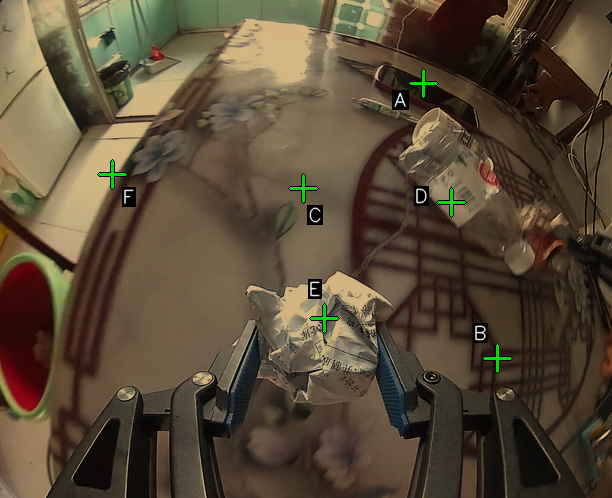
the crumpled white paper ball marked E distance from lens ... 102 mm.
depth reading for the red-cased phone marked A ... 327 mm.
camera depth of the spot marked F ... 1054 mm.
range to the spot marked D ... 215 mm.
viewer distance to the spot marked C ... 226 mm.
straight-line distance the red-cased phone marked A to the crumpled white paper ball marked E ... 404 mm.
